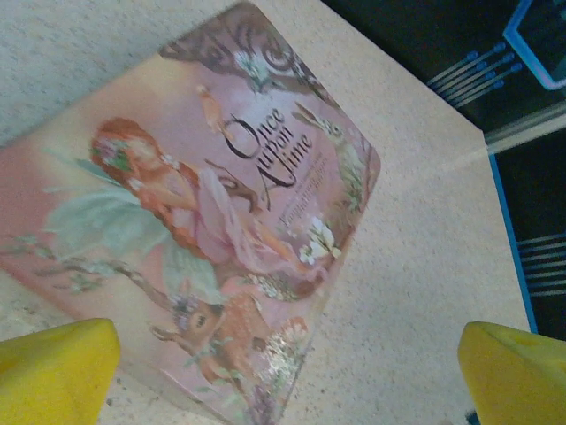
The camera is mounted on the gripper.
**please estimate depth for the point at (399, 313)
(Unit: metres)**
0.406

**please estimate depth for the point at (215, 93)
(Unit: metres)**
0.215

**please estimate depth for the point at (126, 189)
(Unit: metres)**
0.163

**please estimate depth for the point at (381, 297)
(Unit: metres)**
0.393

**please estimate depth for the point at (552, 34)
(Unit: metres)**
0.577

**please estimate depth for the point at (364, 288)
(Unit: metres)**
0.381

